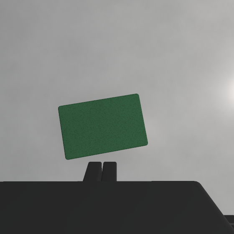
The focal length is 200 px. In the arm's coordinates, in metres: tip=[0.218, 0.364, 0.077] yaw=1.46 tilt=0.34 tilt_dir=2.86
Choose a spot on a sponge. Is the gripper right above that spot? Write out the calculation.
Sponge: pixel (102, 126)
Going straight down, the gripper lands at: (104, 156)
Error right in the picture ~ -0.002 m
Error up in the picture ~ 0.039 m
Picture right, in the arm's axes = (cos(yaw), sin(yaw)) = (cos(1.46), sin(1.46)) = (0.111, 0.994)
Picture up, in the arm's axes = (-sin(yaw), cos(yaw)) = (-0.994, 0.111)
Move = error right * picture right + error up * picture up = -0.002 * (0.111, 0.994) + 0.039 * (-0.994, 0.111) = (-0.039, 0.002) m
Goal = tip + move = (0.218, 0.364) + (-0.039, 0.002) = (0.179, 0.366) m
Length of the move = sqrt((-0.039)**2 + 0.002**2) = 0.039 m
Lined up (within 0.02 m)? 0.039 >= 0.02, so no
